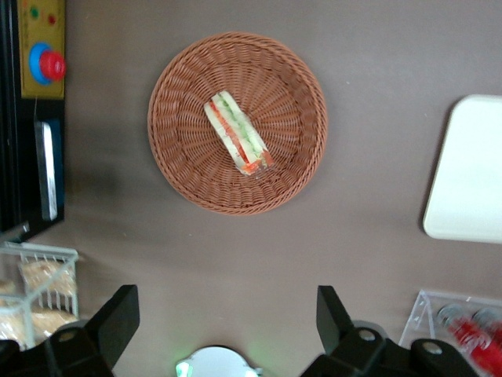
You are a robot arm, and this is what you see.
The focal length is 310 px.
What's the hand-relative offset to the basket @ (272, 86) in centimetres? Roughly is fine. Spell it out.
right by five centimetres, up by seventeen centimetres, forward by thirty-eight centimetres
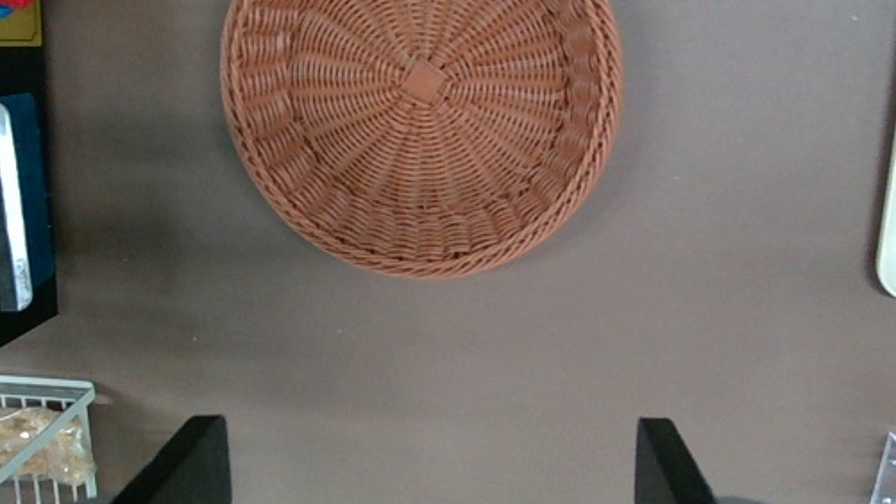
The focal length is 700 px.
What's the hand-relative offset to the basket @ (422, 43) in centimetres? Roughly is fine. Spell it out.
left by four centimetres, up by eleven centimetres, forward by thirty-nine centimetres
